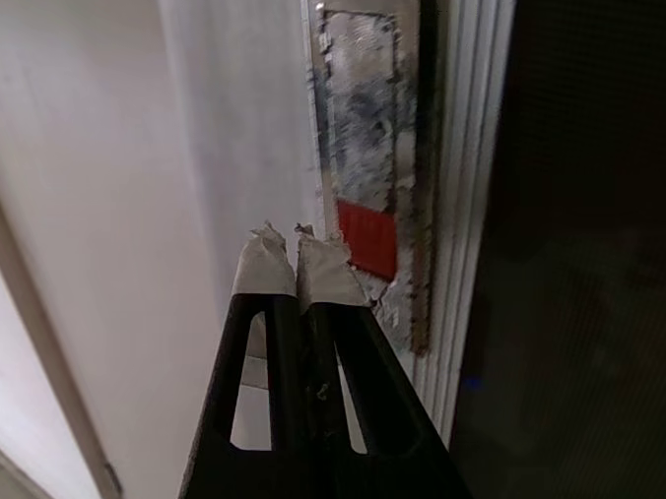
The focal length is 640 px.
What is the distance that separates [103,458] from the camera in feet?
3.621

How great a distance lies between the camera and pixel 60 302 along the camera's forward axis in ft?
2.598

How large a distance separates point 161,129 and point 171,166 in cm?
3.4

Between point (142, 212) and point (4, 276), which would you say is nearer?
point (142, 212)

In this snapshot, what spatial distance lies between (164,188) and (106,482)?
84.8 centimetres

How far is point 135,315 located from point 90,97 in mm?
267

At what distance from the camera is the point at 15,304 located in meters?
0.821

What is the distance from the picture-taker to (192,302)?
59.9 cm

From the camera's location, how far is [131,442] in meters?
0.949

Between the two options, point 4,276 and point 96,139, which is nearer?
point 96,139

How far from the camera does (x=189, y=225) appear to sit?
1.748ft

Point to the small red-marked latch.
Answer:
[366, 237]

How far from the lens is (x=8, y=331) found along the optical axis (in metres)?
0.891

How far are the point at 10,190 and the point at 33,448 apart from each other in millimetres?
789

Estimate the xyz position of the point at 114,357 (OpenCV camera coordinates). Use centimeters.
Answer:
(-28.5, 14.1, 79.0)

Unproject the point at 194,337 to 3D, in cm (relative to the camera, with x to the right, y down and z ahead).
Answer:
(-14.3, 9.0, 63.4)

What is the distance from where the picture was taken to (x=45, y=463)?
1.254 metres
